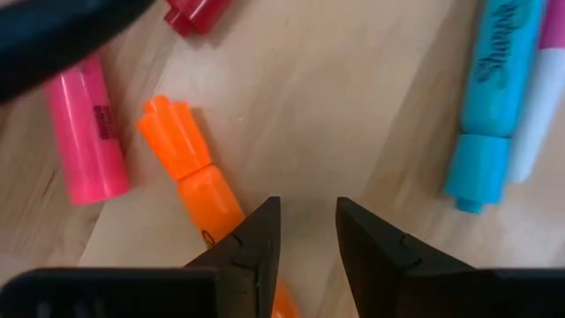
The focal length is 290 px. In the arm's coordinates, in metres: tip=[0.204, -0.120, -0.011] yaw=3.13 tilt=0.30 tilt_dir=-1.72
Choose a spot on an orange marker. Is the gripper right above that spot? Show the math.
Orange marker: at (191, 172)
Going straight down, the gripper lands at: (309, 209)
Offset right in the picture ≈ -0.044 m
Offset up in the picture ≈ 0.015 m
Picture right, in the arm's axes = (cos(yaw), sin(yaw)) = (cos(3.13), sin(3.13)) = (-1.000, 0.012)
Picture up, in the arm's axes = (-sin(yaw), cos(yaw)) = (-0.012, -1.000)
Move = offset right × picture right + offset up × picture up = -0.044 × (-1.000, 0.012) + 0.015 × (-0.012, -1.000) = (0.044, -0.016) m
Target = tip + move = (0.204, -0.120) + (0.044, -0.016) = (0.248, -0.136) m
Distance to move = √(0.044² + (-0.016)²) = 0.047 m
Lined up (within 0.02 m)? 0.047 ≥ 0.02, so no
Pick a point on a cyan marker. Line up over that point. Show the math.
Cyan marker: at (490, 105)
Going straight down, the gripper lands at: (309, 209)
Offset right in the picture ≈ 0.062 m
Offset up in the picture ≈ 0.040 m
Picture right, in the arm's axes = (cos(yaw), sin(yaw)) = (cos(3.13), sin(3.13)) = (-1.000, 0.012)
Picture up, in the arm's axes = (-sin(yaw), cos(yaw)) = (-0.012, -1.000)
Move = offset right × picture right + offset up × picture up = 0.062 × (-1.000, 0.012) + 0.040 × (-0.012, -1.000) = (-0.062, -0.039) m
Target = tip + move = (0.204, -0.120) + (-0.062, -0.039) = (0.142, -0.159) m
Distance to move = √((-0.062)² + (-0.039)²) = 0.073 m
Lined up to begin with (within 0.02 m)? 0.073 ≥ 0.02, so no
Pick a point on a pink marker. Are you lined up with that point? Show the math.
Pink marker: at (86, 133)
Going straight down, the gripper lands at: (309, 209)
Offset right in the picture ≈ -0.078 m
Offset up in the picture ≈ 0.030 m
Picture right, in the arm's axes = (cos(yaw), sin(yaw)) = (cos(3.13), sin(3.13)) = (-1.000, 0.012)
Picture up, in the arm's axes = (-sin(yaw), cos(yaw)) = (-0.012, -1.000)
Move = offset right × picture right + offset up × picture up = -0.078 × (-1.000, 0.012) + 0.030 × (-0.012, -1.000) = (0.078, -0.031) m
Target = tip + move = (0.204, -0.120) + (0.078, -0.031) = (0.282, -0.151) m
Distance to move = √(0.078² + (-0.031)²) = 0.084 m
Lined up (within 0.02 m)? 0.084 ≥ 0.02, so no
